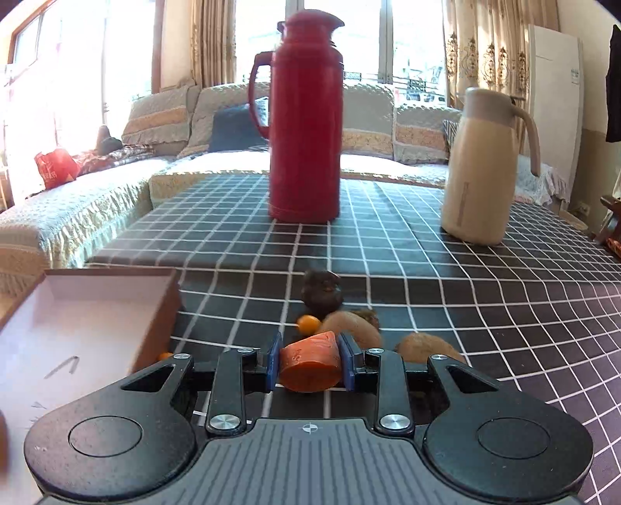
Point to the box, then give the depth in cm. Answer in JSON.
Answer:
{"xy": [77, 330], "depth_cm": 24.0}

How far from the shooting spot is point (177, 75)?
192.1 cm

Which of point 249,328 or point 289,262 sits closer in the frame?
point 249,328

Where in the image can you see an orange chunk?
(311,367)

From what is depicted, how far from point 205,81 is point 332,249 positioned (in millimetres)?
2288

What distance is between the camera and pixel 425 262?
0.377 m

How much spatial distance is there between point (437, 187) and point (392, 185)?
0.578 metres

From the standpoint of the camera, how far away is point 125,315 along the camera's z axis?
0.273m

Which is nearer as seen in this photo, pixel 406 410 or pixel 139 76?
pixel 406 410

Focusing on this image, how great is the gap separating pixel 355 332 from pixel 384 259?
186mm

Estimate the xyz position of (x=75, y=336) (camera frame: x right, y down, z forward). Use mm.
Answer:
(-258, 73, 232)

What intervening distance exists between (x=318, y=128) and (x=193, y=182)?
1.102 meters

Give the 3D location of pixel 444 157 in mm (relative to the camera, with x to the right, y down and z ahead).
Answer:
(892, -752, 1689)

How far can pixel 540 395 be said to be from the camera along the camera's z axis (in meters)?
0.196

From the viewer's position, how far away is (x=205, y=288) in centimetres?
34.0

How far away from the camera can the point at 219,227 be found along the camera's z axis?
469 millimetres

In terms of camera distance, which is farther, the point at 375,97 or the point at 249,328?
the point at 375,97

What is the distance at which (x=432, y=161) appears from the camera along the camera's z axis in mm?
1698

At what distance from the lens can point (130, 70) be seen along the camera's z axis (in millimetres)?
1928
